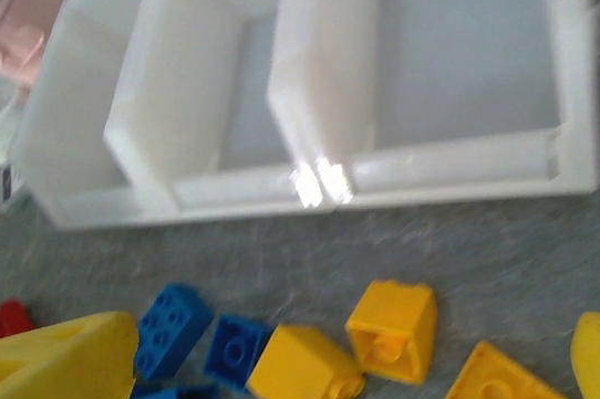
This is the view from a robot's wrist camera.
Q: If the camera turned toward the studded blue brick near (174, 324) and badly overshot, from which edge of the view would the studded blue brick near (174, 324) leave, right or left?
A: right
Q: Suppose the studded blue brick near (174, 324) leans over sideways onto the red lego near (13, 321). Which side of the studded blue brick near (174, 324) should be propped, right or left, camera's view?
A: left
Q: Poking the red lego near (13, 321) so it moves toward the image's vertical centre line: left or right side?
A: left
